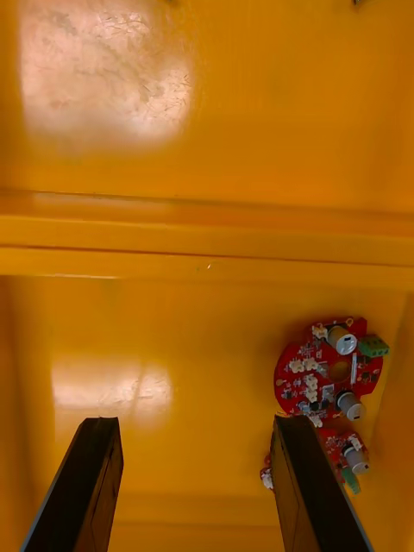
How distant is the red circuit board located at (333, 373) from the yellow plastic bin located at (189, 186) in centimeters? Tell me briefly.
Best guess: 18.0cm.

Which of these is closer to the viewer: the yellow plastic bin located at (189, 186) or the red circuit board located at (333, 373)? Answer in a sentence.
The nearer one is the yellow plastic bin.

